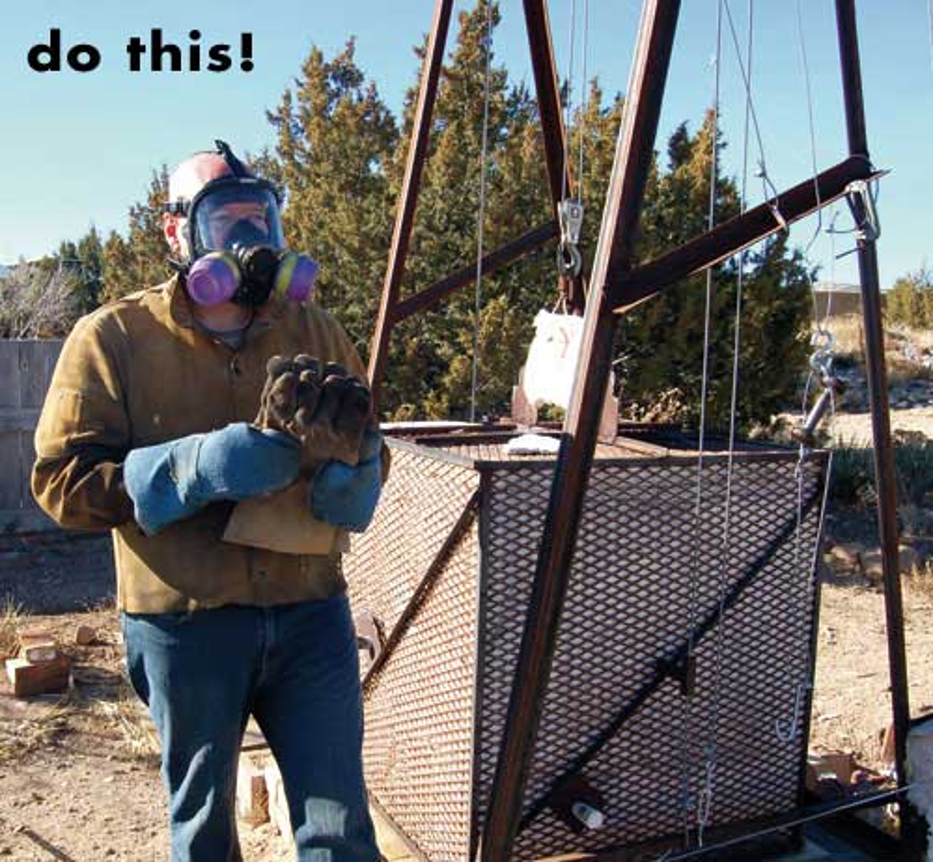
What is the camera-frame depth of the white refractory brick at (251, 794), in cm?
356.8
